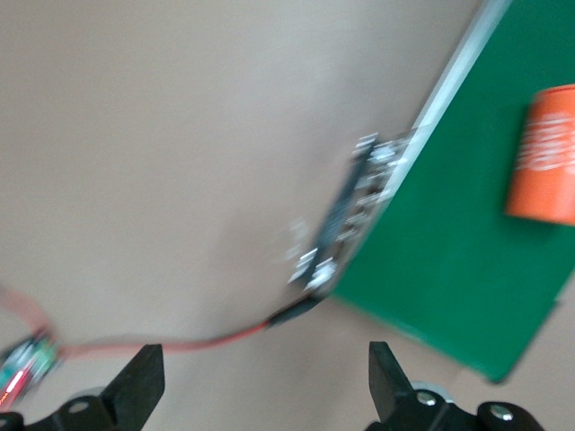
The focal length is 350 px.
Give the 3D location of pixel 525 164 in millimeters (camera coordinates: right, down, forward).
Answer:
(158, -37, 233)

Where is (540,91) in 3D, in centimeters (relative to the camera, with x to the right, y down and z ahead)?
(16.7, -8.6, 23.1)

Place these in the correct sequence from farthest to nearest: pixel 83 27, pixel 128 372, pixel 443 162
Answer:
pixel 83 27 → pixel 443 162 → pixel 128 372

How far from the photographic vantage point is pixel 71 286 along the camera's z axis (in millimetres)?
310

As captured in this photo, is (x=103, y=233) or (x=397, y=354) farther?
(x=397, y=354)

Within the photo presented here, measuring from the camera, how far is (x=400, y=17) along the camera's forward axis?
0.29 metres

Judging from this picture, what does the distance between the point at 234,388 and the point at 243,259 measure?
12.5cm

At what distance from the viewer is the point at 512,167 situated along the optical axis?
0.24m

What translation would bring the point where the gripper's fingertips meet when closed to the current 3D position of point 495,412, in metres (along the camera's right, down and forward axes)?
(0.067, -0.009, -0.068)

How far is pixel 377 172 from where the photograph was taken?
26.4 cm

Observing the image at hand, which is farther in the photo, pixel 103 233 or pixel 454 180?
pixel 103 233

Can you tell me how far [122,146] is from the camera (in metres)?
0.30

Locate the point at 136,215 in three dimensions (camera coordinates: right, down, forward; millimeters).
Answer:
(-135, -4, 304)

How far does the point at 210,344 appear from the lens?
0.32 meters

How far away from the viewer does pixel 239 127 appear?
11.75 inches

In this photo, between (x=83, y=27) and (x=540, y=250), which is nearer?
(x=540, y=250)

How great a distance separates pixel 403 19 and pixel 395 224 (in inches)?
7.14

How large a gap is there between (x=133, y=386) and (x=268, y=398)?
0.783ft

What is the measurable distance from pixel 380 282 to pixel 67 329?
0.921 feet

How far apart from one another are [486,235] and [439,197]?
4.5 centimetres

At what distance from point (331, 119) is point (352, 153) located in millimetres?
34

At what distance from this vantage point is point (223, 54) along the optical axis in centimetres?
29.1

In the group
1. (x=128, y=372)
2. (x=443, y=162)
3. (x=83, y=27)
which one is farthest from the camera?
(x=83, y=27)

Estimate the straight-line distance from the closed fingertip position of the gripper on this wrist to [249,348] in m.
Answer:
0.17

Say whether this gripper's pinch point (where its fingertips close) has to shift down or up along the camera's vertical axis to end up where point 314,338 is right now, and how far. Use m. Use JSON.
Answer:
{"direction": "down", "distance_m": 0.049}

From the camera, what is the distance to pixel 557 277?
0.25 metres

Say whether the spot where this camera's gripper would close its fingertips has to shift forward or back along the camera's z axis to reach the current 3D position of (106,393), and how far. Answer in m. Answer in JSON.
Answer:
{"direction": "back", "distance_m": 0.050}
